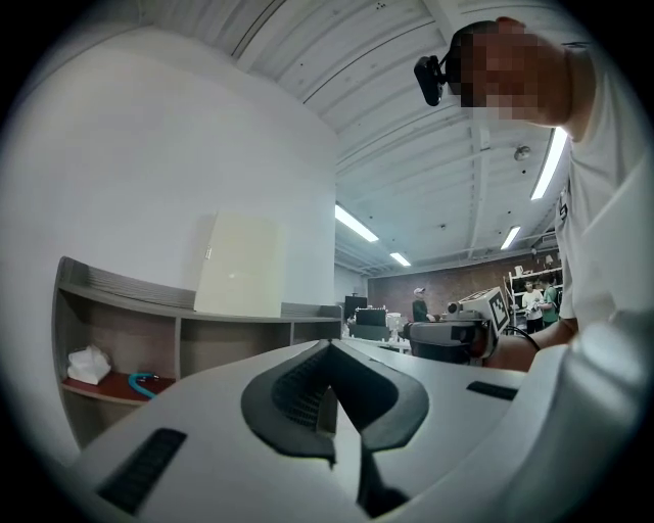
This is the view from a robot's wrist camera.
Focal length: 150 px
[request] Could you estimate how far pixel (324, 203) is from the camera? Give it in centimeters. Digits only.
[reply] 91.9
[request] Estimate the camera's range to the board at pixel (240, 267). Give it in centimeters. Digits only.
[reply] 41.5
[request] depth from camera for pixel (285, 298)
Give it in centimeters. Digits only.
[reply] 61.7
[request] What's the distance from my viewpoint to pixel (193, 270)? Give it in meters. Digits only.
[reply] 0.385
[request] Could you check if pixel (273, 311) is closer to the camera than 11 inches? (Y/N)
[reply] N
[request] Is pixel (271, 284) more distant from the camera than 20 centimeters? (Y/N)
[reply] Y
